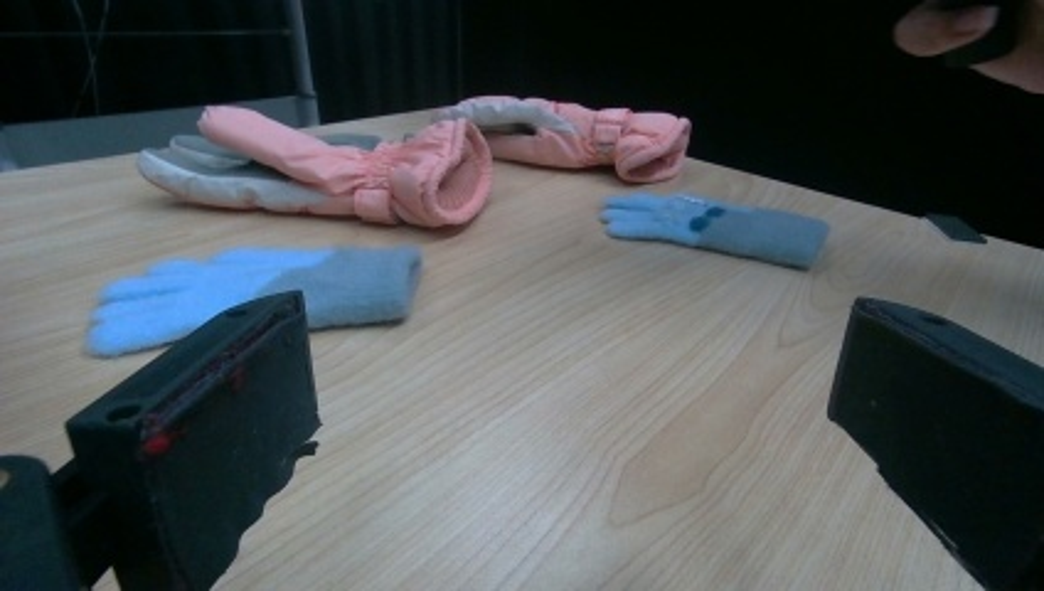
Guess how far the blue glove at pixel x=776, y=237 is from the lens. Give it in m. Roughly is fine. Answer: About 0.31 metres
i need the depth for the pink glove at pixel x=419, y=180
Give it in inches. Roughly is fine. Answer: About 11 inches
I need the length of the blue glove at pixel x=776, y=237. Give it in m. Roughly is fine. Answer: About 0.13 metres
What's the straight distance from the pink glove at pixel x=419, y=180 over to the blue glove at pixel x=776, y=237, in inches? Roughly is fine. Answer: About 8 inches
